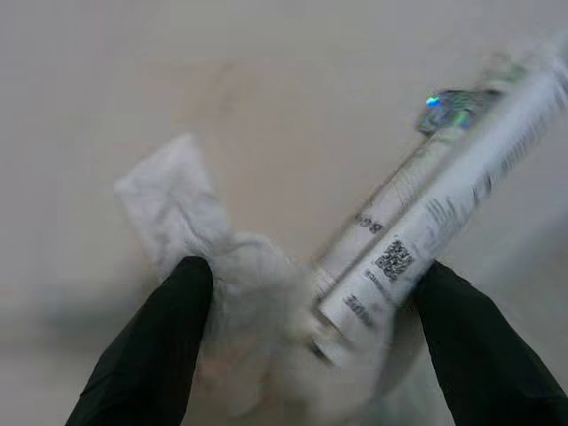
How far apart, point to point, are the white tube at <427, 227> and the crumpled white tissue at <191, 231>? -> 2.4 in
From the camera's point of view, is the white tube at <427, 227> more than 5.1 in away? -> Nope
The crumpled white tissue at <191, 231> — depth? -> 3.9 in
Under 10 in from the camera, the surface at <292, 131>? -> Yep
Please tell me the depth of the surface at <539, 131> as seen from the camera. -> 3.8 in
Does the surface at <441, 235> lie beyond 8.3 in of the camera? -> Nope
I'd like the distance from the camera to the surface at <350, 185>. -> 4.2 in
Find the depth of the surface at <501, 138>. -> 3.7 in
